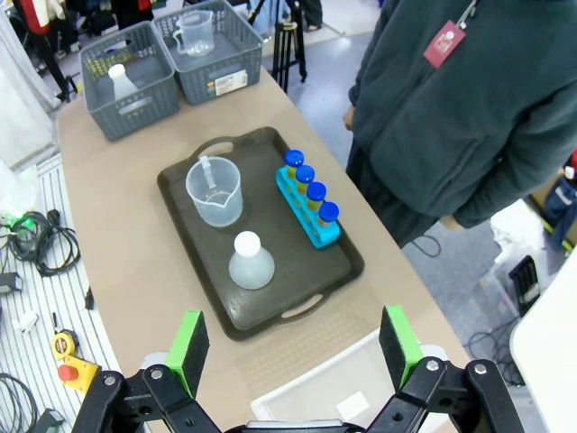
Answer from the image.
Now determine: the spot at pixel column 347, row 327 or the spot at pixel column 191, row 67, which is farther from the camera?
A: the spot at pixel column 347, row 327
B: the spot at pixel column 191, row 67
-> B
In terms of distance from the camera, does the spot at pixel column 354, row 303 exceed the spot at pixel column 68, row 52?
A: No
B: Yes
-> A
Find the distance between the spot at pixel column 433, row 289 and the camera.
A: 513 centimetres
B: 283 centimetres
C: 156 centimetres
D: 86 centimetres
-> C
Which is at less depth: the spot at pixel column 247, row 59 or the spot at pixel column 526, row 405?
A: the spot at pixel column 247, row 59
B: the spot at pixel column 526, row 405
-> A
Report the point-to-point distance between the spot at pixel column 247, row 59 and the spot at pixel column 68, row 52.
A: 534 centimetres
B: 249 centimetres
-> B
